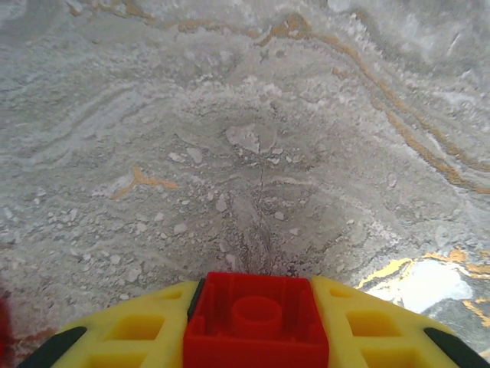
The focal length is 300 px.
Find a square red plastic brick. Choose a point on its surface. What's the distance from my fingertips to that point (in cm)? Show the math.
Where the fingertips would meet: at (252, 297), depth ≈ 9.3 cm
Square red plastic brick: at (254, 321), depth ≈ 7.1 cm
Ahead = object depth - fingertip depth = 7.1 - 9.3 = -2.2 cm
Right of the fingertips ≈ 0.0 cm
Down from the fingertips ≈ -0.2 cm
Straight-line distance = √(ahead² + right² + down²) = √((-2.2)² + 0.0² + (-0.2)²) = 2.2 cm
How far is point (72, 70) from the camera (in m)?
0.090
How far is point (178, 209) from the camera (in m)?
0.095
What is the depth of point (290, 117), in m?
0.089
